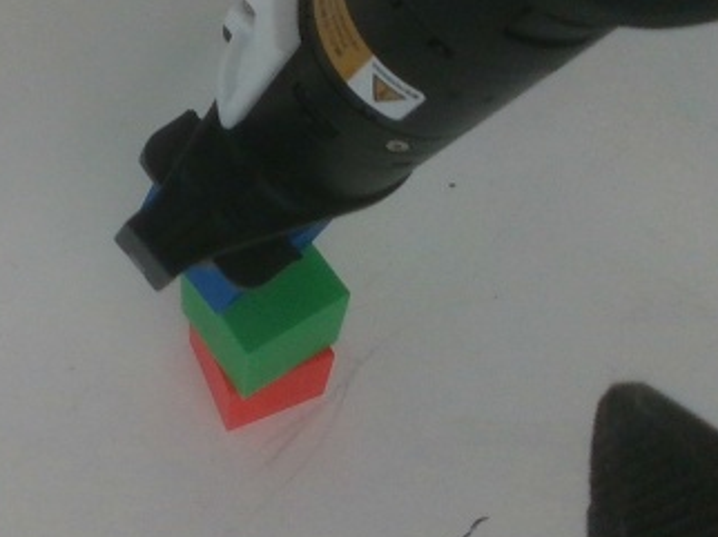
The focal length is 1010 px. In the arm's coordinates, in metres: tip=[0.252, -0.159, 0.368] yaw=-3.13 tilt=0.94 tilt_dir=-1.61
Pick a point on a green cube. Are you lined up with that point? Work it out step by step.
Green cube: at (277, 326)
Going straight down, the gripper lands: below the image
Offset right in the image ~ 0.016 m
Offset up in the image ~ 0.144 m
Image right, in the arm's axes = (cos(yaw), sin(yaw)) = (cos(-3.13), sin(-3.13)) = (-1.000, -0.012)
Image up, in the arm's axes = (-sin(yaw), cos(yaw)) = (0.012, -1.000)
Move = offset right * image right + offset up * image up = 0.016 * (-1.000, -0.012) + 0.144 * (0.012, -1.000) = (-0.014, -0.144) m
Target = tip + move = (0.252, -0.159) + (-0.014, -0.144) = (0.238, -0.303) m
Distance to move = sqrt((-0.014)**2 + (-0.144)**2) = 0.145 m
Lined up (within 0.02 m)? 0.145 >= 0.02, so no
